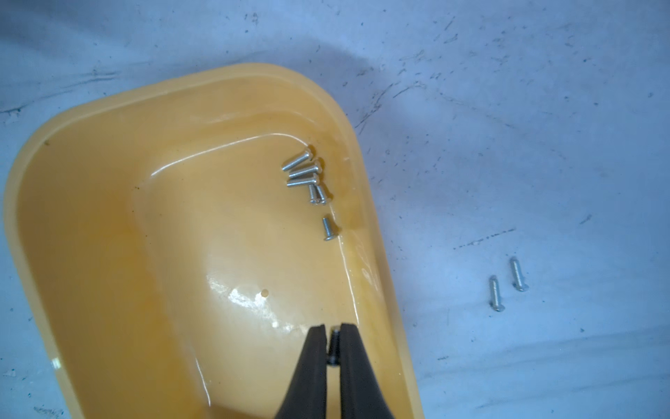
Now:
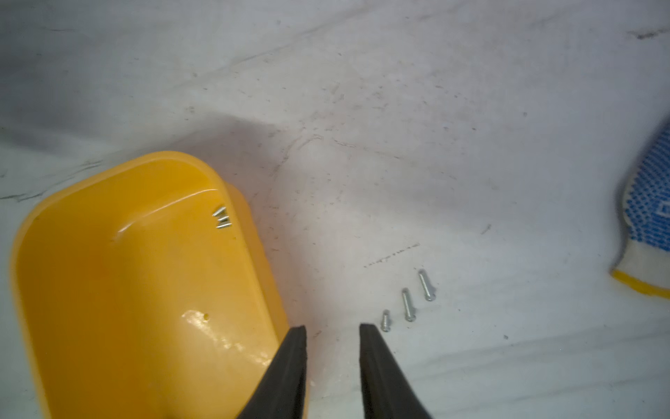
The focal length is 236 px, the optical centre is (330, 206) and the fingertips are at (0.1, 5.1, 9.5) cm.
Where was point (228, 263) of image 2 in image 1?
[297, 231]
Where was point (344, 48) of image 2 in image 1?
out of view
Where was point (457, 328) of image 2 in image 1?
[538, 318]
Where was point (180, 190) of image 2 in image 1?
[241, 128]
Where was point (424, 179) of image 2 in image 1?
[533, 155]
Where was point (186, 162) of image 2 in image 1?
[294, 84]
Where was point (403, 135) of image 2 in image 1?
[519, 98]
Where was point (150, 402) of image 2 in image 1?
[191, 387]
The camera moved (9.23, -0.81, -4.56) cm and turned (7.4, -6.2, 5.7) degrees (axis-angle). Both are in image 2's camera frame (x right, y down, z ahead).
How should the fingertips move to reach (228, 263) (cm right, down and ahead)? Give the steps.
Match in image 1: (297, 231)
Lens distortion: small
Corrected for the turn = (297, 231) rotated by (-7.4, 6.2, -5.7) degrees = (326, 264)
Shift in x = 326 − 228 = 98 px
Pixels from centre = 326 − 330 = -4 px
Depth = (focal length × move right − pixels from centre × move ahead) ÷ shift = (236 × 9.23 − (-4) × (-4.56)) ÷ 98 = (2178.28 − 18.24) ÷ 98 = 2160.04 ÷ 98 = 22.0 cm
Right of the camera ≈ -9.6 cm
Down from the camera ≈ 5.0 cm
From the fingertips = (right, down, depth) − fingertips = (-9.6, 5.0, 22.0) − (0.1, 5.1, 9.5) = (-9.7, -0.1, 12.5) cm
Between the fingers? no
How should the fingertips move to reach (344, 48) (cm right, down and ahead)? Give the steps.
Match in image 1: out of view, so can't triangulate
Depth by eye ≈ 22.9 cm
Right of the camera ≈ 1.4 cm
Down from the camera ≈ -14.3 cm
From the fingertips = (right, down, depth) − fingertips = (1.4, -14.3, 22.9) − (0.1, 5.1, 9.5) = (1.3, -19.4, 13.4) cm
Between the fingers? no
